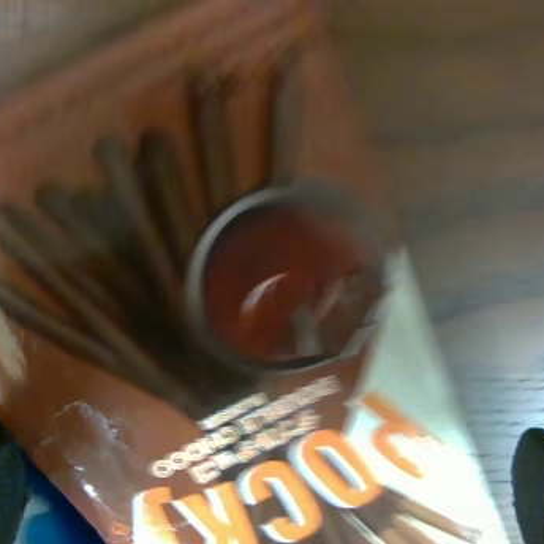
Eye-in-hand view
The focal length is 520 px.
Q: how much do we translate the arm in the plane at right angles to the fingers to target the red glossy biscuit-treat packet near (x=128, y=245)
[millimetres] Use a full sentence.
A: Relative to where the gripper currently aims, the red glossy biscuit-treat packet lies 19 millimetres to the left and 44 millimetres up.
